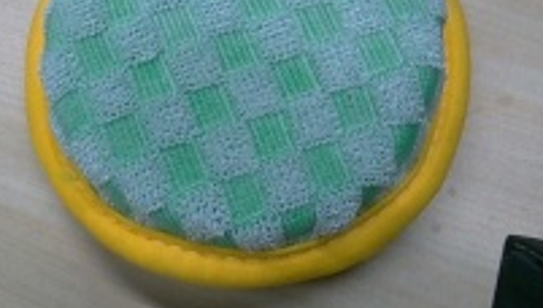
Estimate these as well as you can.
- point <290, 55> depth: 5.9 inches
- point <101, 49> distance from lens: 5.7 inches
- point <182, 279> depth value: 5.6 inches
